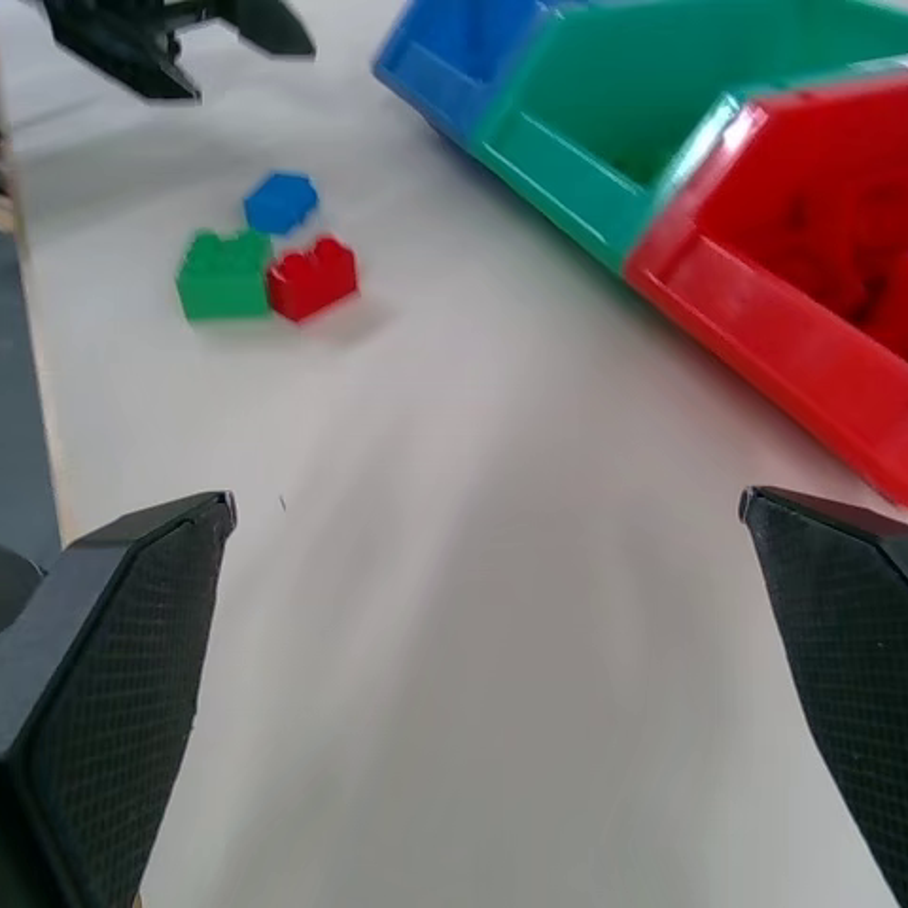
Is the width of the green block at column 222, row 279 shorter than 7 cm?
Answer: yes
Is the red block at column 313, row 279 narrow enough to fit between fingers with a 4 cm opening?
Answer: yes
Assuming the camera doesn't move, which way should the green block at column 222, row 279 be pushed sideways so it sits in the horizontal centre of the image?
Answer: right
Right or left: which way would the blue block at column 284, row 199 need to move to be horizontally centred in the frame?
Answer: right
